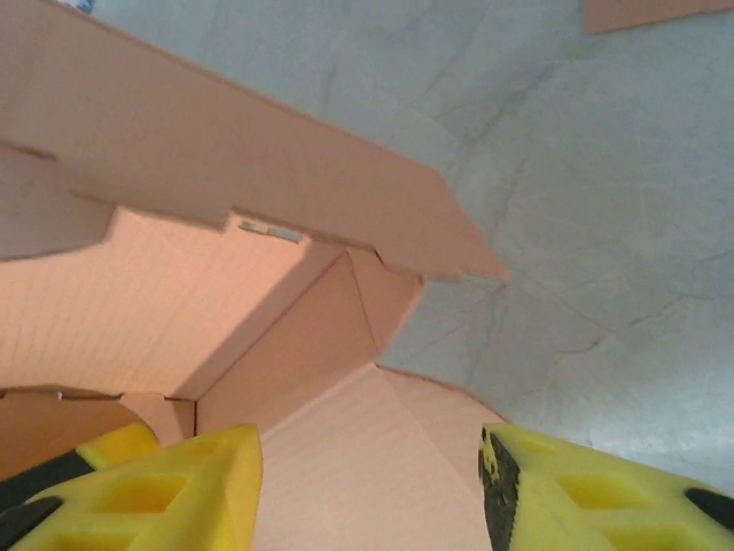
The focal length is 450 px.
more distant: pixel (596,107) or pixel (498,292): pixel (498,292)
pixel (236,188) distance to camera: 7.0 centimeters
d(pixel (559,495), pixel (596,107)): 19.4 centimeters
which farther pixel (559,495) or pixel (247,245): pixel (247,245)
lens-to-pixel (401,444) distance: 14.1 centimeters
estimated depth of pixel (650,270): 20.5 centimeters
